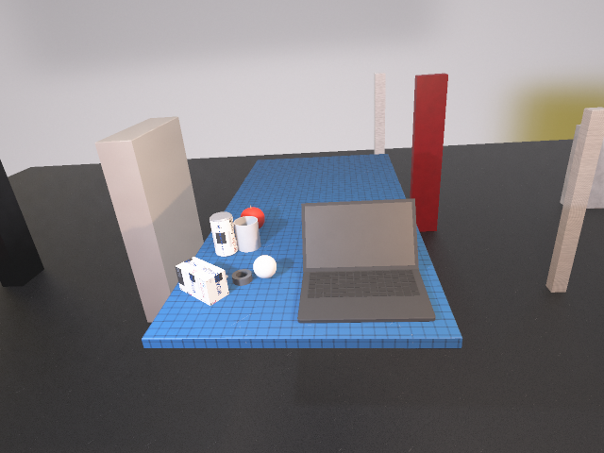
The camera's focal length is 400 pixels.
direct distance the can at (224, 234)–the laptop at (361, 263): 406 millimetres.
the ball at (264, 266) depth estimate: 1043 millimetres.
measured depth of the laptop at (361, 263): 1059 millimetres.
